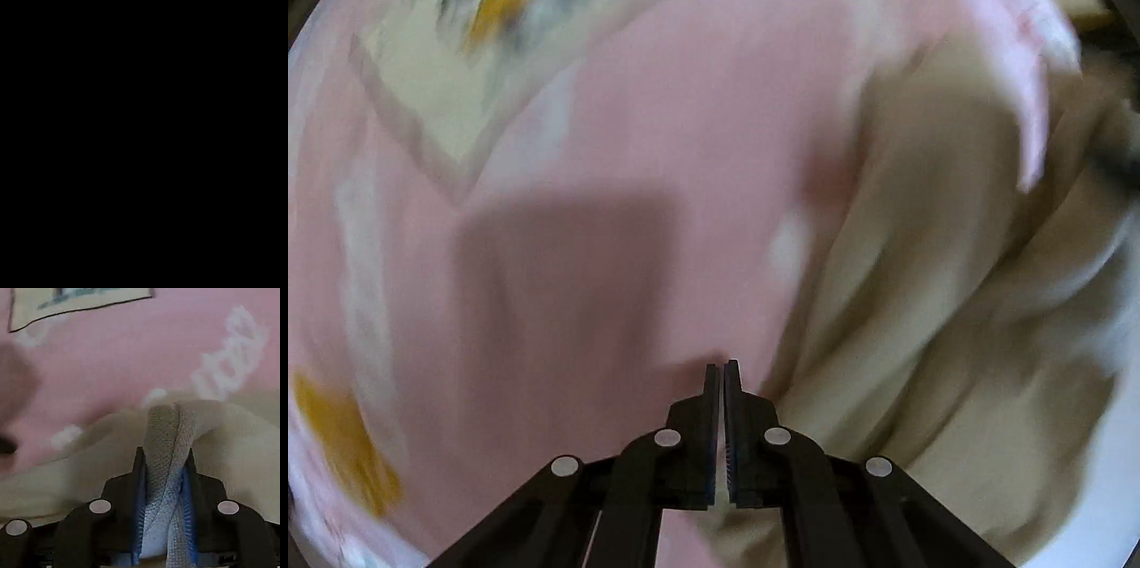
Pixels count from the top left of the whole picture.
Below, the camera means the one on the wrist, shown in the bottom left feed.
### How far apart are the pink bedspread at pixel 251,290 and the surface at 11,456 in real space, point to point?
11.5in

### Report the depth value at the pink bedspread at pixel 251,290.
9.4in

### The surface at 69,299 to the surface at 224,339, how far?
6.6in

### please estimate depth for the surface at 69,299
10.4in

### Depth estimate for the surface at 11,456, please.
9.6in

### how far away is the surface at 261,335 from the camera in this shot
9.2in

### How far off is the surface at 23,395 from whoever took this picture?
9.8in

